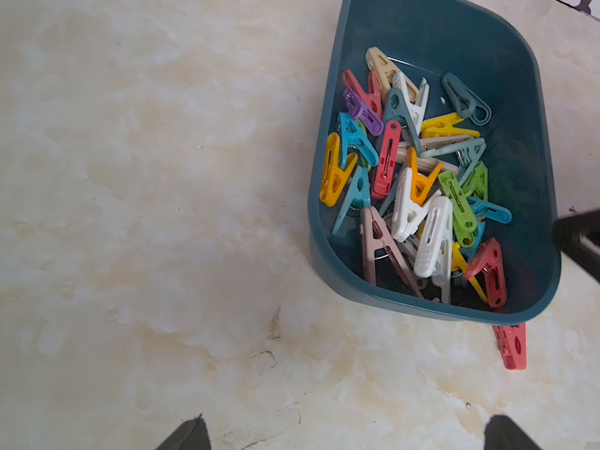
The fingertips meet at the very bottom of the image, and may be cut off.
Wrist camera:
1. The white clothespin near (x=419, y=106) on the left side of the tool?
No
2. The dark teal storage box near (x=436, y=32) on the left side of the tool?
No
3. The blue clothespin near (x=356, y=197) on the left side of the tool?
No
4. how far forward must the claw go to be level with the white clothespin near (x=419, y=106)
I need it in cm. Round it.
~25 cm
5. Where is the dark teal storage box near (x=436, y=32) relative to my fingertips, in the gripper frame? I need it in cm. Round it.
Right by 8 cm, up by 11 cm, forward by 29 cm
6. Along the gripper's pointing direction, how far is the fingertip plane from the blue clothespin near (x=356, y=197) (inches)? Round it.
~7 in
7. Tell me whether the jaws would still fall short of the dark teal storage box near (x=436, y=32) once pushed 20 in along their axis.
No
